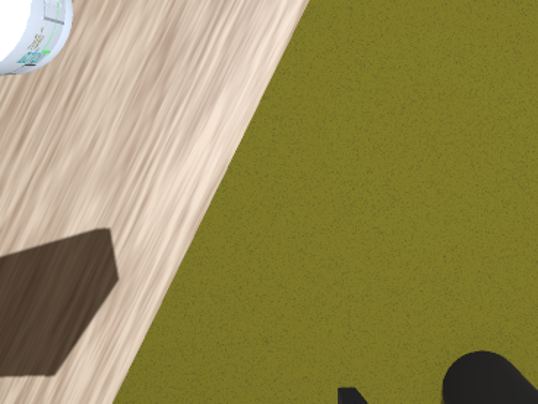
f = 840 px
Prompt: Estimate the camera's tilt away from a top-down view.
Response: 10°

